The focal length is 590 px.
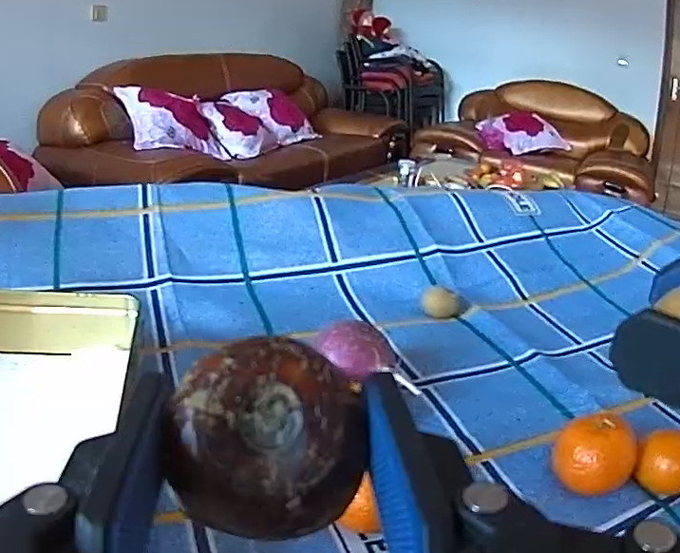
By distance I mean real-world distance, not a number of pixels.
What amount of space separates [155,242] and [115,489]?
41.3cm

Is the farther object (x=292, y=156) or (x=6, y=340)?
(x=292, y=156)

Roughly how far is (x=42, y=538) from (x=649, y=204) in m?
3.716

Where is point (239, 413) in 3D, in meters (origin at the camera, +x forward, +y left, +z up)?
(0.104, 0.018, -0.025)

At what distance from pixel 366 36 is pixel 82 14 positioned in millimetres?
2222

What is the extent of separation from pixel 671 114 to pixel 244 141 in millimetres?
3157

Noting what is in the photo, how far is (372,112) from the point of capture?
161.59 inches

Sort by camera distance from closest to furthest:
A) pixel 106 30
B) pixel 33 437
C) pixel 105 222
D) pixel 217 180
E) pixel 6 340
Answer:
pixel 33 437 → pixel 6 340 → pixel 105 222 → pixel 217 180 → pixel 106 30

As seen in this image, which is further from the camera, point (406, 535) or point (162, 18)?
point (162, 18)

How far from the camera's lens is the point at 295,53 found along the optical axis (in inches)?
160.71

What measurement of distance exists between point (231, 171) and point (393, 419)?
8.021 feet

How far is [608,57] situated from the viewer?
3747 millimetres

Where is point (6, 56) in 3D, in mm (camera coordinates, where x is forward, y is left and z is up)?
(2234, 1532, 1020)

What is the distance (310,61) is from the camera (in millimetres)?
4254

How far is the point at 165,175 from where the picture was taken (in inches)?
85.68

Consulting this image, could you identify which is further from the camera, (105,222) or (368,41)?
(368,41)

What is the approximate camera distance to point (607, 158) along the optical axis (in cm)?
331.8

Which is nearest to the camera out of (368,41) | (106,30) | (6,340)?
(6,340)

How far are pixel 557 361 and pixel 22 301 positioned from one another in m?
0.375

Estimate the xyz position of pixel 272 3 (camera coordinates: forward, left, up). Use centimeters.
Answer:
(373.7, 44.0, 191.0)

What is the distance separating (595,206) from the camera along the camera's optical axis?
0.634 meters

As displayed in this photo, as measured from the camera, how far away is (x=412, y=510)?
81 mm

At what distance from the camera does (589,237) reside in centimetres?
58.9
